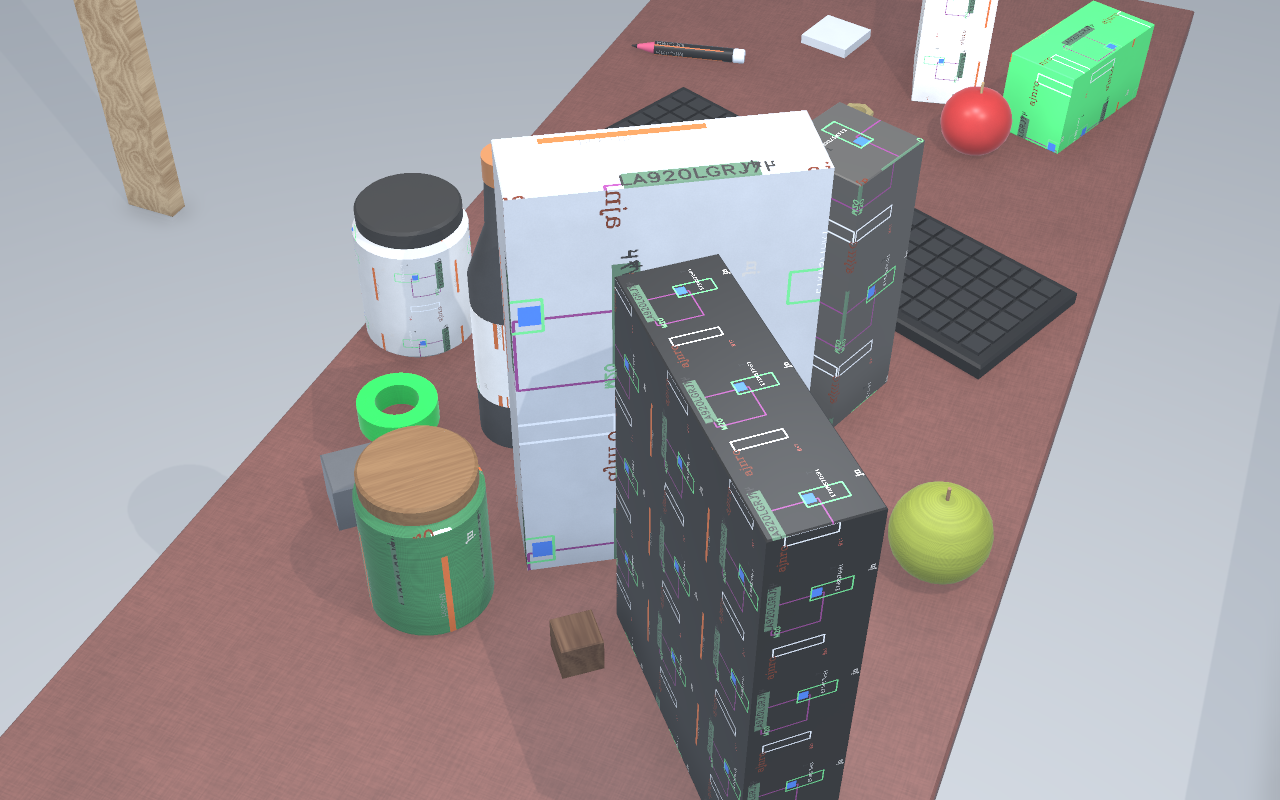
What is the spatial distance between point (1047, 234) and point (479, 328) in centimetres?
52.8

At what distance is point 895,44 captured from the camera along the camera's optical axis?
151.1 centimetres

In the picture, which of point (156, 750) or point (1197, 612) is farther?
point (1197, 612)

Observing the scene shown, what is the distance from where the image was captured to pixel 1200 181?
2.495 m

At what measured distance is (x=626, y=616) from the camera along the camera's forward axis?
949mm

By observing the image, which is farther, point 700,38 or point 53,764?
point 700,38

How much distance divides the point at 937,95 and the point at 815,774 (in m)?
0.813

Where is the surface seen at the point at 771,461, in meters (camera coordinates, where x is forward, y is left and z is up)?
(0.689, -0.060, -0.028)

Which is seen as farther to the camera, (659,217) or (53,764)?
(53,764)

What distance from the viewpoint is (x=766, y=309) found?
0.885m

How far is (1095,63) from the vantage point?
1.336 metres

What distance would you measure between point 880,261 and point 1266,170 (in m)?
1.752

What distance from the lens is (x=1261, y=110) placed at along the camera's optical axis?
2656mm

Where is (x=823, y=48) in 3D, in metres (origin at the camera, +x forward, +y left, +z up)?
(1.499, -0.182, 0.348)

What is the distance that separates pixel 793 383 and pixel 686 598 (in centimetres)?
14.3

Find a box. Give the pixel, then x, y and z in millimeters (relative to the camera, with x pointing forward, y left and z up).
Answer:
[1076, 75], at (1321, -381, 283)

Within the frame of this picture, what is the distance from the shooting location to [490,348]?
3.372ft

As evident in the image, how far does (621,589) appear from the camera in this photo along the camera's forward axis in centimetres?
94.5
